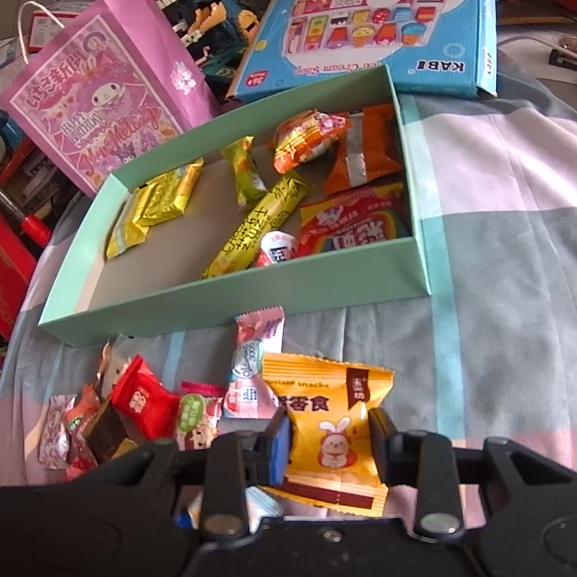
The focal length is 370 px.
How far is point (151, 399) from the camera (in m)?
0.249
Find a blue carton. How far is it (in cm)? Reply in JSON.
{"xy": [435, 45], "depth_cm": 30.7}
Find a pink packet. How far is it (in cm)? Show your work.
Location: (248, 399)
Edge pixels: (249, 418), (258, 310)
Size in pixels = sqrt((258 - 249)**2 + (418 - 310)**2) = 108 px
Real size ~ 7.5 cm
Depth = focal length * real size / size in pixels = 370 * 7.5 / 108 = 25.7 cm
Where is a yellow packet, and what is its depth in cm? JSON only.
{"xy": [328, 397], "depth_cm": 13.9}
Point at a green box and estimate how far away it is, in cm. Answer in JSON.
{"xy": [116, 289], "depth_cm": 35.7}
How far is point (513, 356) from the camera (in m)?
0.193
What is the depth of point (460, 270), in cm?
22.8
